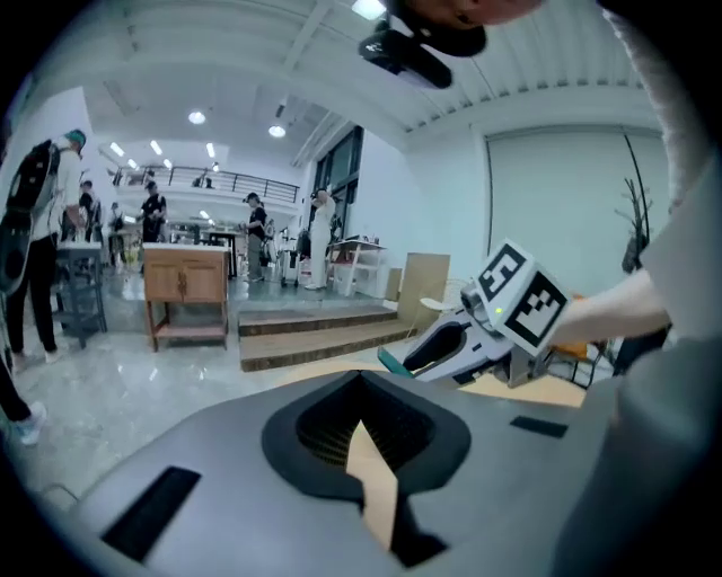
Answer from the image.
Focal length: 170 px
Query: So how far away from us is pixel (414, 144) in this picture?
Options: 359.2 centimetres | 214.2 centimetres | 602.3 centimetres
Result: 214.2 centimetres
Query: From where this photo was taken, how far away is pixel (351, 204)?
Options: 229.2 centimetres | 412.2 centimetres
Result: 412.2 centimetres
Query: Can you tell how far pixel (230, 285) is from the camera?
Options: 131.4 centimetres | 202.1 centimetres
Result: 202.1 centimetres
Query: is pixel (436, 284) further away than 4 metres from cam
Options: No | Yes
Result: No
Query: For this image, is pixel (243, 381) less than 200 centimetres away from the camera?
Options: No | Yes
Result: Yes
